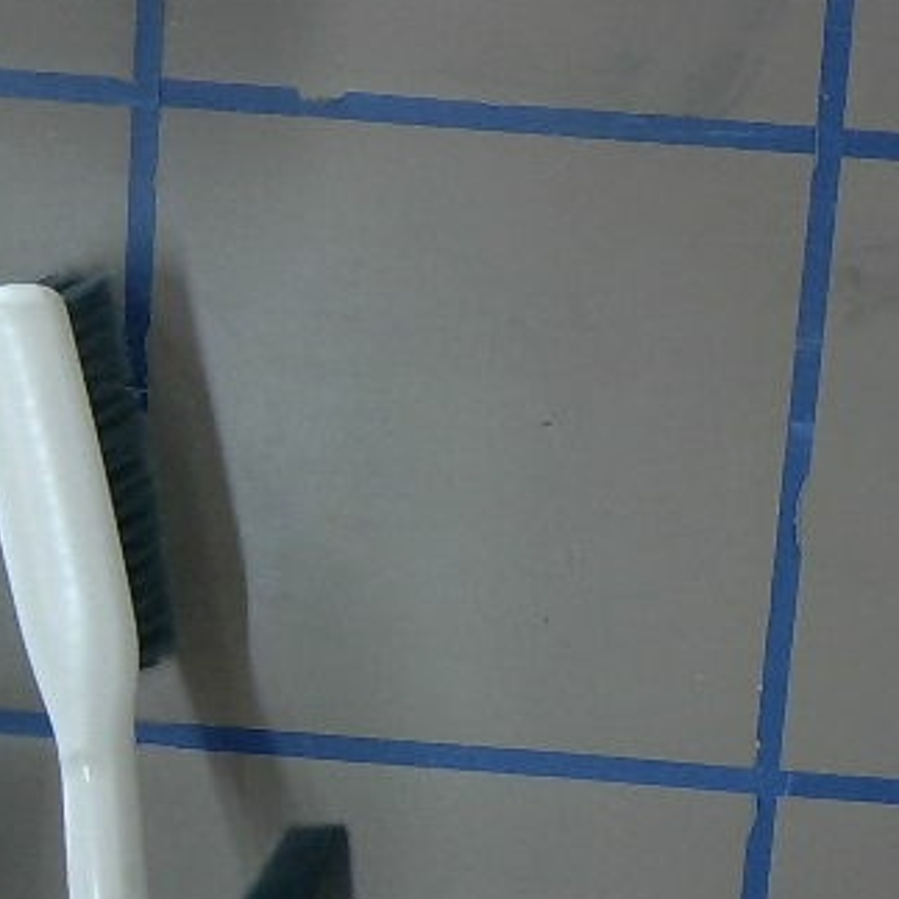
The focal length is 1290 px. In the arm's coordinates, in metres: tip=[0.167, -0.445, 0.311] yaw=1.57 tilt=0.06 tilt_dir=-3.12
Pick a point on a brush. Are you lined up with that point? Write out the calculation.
Brush: pixel (40, 352)
Spot straight below the gripper: (685, 502)
Error right in the picture ≈ -0.208 m
Error up in the picture ≈ 0.061 m
Picture right, in the arm's axes = (cos(yaw), sin(yaw)) = (cos(1.57), sin(1.57)) = (0.001, 1.000)
Picture up, in the arm's axes = (-sin(yaw), cos(yaw)) = (-1.000, 0.001)
Move = error right · picture right + error up · picture up = -0.208 · (0.001, 1.000) + 0.061 · (-1.000, 0.001) = (-0.061, -0.208) m
Goal = tip + move = (0.167, -0.445) + (-0.061, -0.208) = (0.106, -0.653) m
Distance to move = √((-0.061)² + (-0.208)²) = 0.217 m
Lined up (within 0.02 m)? 0.217 ≥ 0.02, so no
